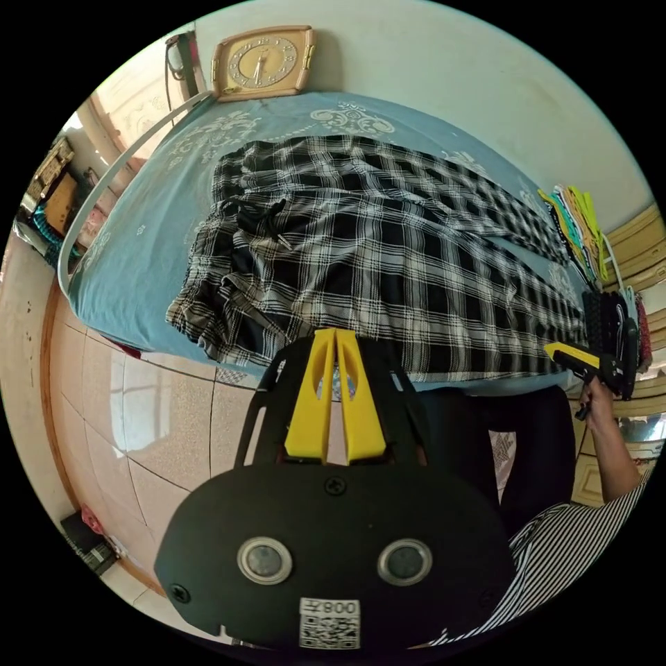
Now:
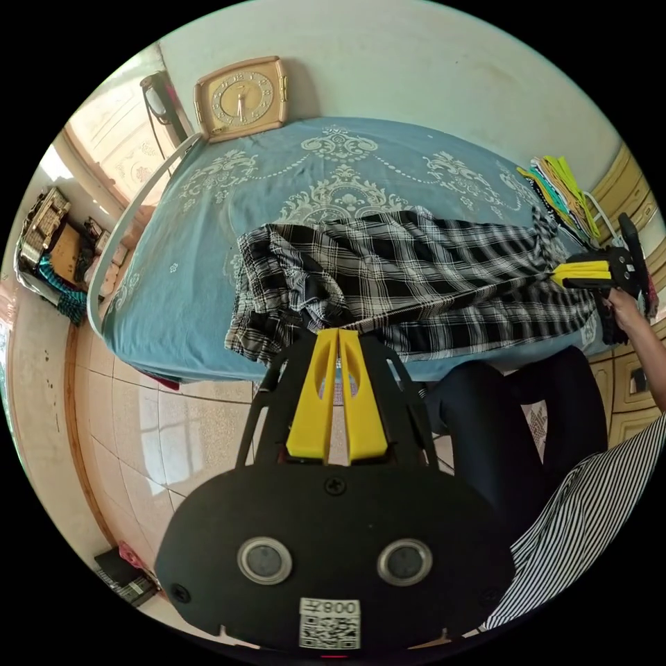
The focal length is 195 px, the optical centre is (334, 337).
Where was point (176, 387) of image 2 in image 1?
[138, 355]
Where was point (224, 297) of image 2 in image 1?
[178, 269]
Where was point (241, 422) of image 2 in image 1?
[202, 399]
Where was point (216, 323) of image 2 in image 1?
[165, 298]
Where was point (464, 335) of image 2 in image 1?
[444, 359]
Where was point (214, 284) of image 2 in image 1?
[172, 253]
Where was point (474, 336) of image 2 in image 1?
[456, 361]
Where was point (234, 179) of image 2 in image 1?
[227, 139]
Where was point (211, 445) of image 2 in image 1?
[170, 418]
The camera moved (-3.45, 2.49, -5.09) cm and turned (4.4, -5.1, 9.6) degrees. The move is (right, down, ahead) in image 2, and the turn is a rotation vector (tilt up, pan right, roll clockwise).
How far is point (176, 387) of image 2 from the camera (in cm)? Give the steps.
Same point in image 1: (138, 355)
Lens distortion: too large to triangulate
Estimated depth: about 55.9 cm
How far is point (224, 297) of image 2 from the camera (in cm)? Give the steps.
Same point in image 1: (178, 269)
Lens distortion: too large to triangulate
Estimated depth: about 30.7 cm
